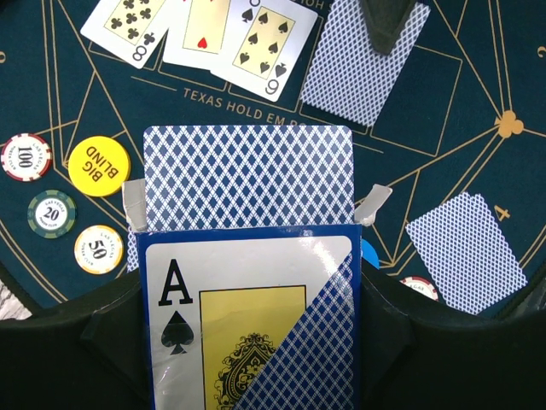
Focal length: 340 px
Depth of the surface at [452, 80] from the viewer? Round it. In this image, the depth of the surface at [452, 80] is roughly 29 cm.
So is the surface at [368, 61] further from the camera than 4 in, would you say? yes
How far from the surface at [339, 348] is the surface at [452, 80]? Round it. Straight-line distance, the surface at [452, 80] to the surface at [339, 348]: 28 cm.
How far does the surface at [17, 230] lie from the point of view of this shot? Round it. From the viewpoint of this photo, the surface at [17, 230] is 28 cm away.
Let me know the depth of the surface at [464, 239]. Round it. The z-distance from the camera to the surface at [464, 239] is 28 cm.
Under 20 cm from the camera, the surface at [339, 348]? yes
